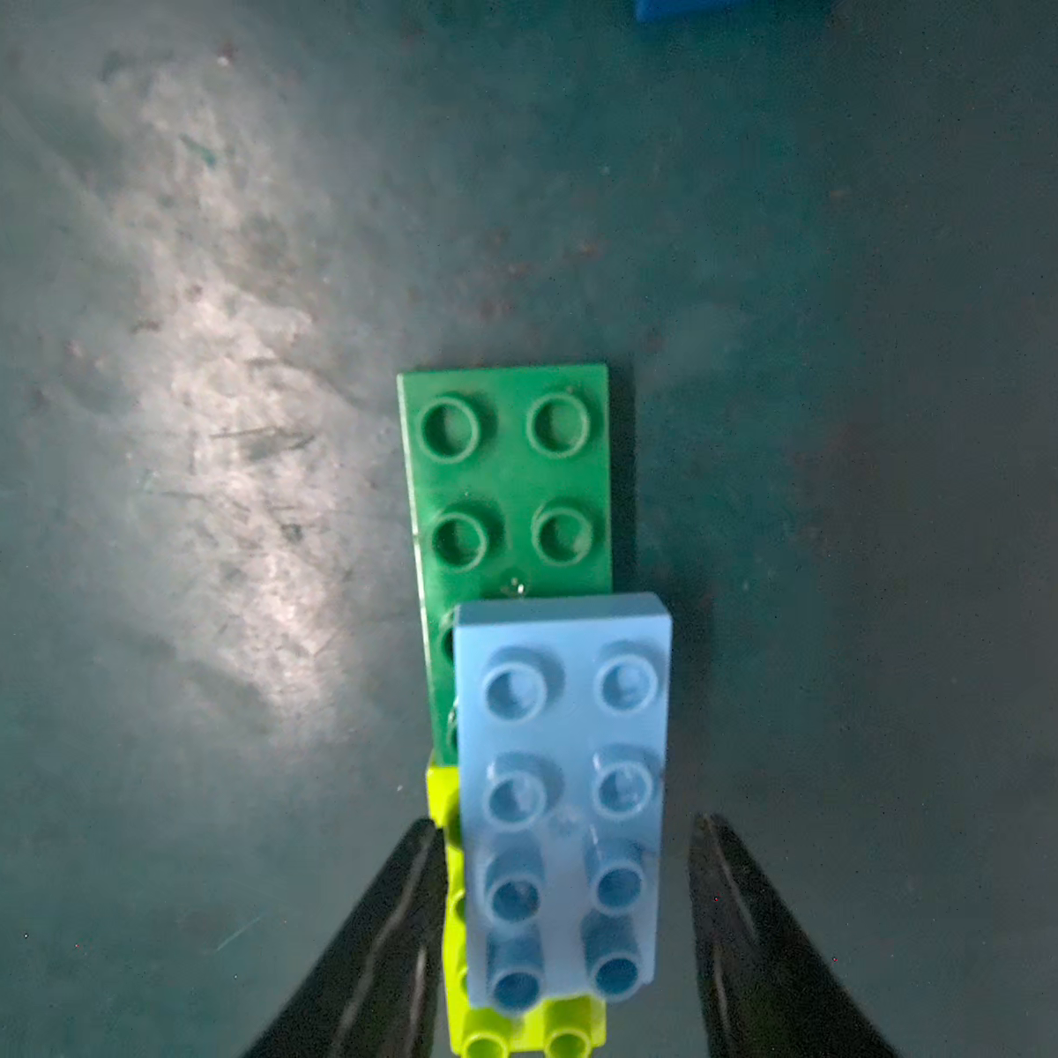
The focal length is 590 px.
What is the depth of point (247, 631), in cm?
11.4
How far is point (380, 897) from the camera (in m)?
0.08
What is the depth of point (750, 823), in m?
0.13
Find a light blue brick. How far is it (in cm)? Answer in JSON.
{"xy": [562, 666], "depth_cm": 8.9}
